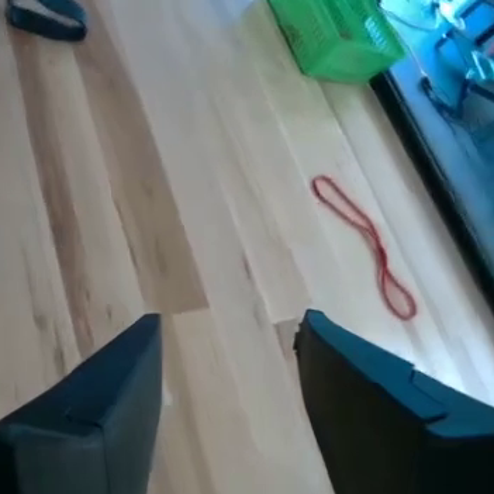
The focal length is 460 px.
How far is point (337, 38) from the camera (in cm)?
42.3
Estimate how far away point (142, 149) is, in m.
0.318
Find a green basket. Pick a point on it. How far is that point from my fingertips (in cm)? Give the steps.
Where the fingertips would meet: at (236, 332), depth ≈ 10.9 cm
Green basket: at (342, 61), depth ≈ 45.4 cm
Forward = object depth - fingertip depth = 45.4 - 10.9 = 34.5 cm
Right of the fingertips ≈ 14.0 cm
Down from the fingertips ≈ -21.1 cm
Total distance = √(forward² + right² + down²) = √(34.5² + 14.0² + (-21.1)²) = 42.8 cm
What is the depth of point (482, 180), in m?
2.626
